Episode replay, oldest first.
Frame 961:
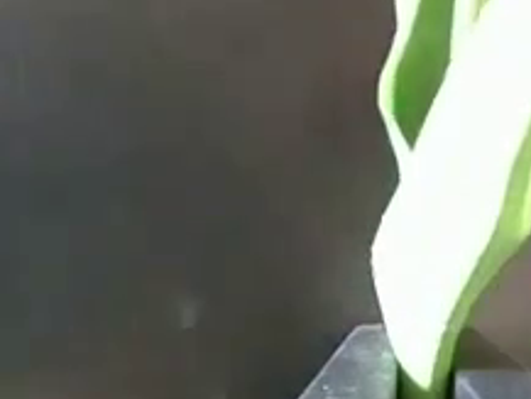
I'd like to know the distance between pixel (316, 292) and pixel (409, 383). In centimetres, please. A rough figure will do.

~9 cm

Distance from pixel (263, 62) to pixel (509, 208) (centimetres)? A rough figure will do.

~11 cm

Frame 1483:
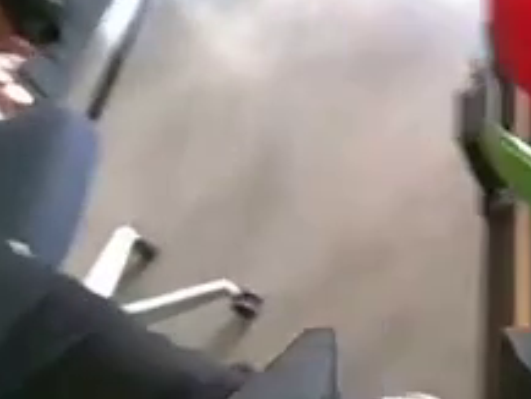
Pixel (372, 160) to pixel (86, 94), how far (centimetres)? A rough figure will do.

~121 cm

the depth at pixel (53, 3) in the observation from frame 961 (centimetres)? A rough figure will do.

~19 cm

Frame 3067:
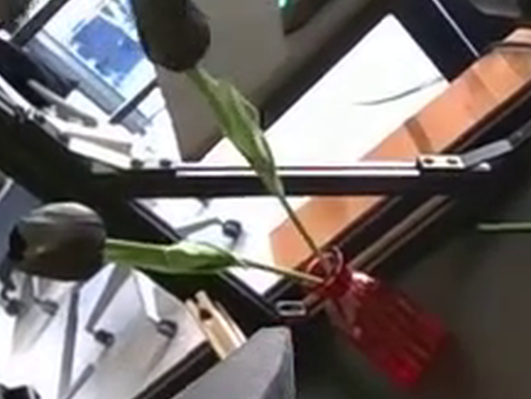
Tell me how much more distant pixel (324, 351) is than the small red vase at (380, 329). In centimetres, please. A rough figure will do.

~11 cm

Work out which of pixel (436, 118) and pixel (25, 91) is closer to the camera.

pixel (436, 118)

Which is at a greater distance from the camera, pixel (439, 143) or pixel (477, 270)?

pixel (439, 143)

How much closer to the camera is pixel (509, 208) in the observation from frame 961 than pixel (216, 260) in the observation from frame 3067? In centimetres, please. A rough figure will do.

39 cm

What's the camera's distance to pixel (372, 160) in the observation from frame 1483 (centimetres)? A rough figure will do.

~186 cm

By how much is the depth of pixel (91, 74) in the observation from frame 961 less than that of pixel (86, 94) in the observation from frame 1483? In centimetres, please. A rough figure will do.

251 cm

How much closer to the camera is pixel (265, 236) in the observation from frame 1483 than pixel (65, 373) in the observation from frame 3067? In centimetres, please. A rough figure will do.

120 cm

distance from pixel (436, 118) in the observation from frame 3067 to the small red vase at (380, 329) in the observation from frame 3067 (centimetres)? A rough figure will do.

~27 cm

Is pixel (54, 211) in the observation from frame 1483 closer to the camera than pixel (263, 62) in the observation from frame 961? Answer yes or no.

no

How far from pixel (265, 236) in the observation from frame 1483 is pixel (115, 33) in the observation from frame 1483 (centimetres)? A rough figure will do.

~132 cm

